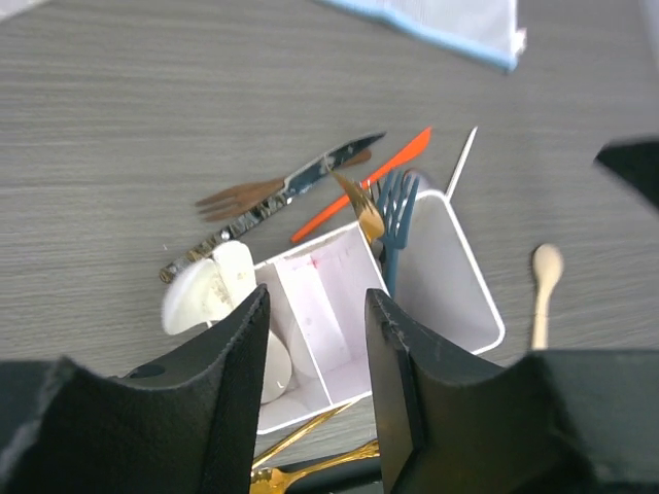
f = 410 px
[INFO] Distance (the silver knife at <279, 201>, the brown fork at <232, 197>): 39 mm
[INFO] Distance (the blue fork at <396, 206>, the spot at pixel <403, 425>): 148 mm
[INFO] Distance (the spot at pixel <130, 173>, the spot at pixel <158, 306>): 107 mm
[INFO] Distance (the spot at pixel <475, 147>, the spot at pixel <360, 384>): 284 mm
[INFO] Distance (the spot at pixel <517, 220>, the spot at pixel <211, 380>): 407 mm
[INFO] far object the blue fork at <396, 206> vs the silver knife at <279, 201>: the silver knife
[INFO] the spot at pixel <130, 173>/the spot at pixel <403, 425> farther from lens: the spot at pixel <130, 173>
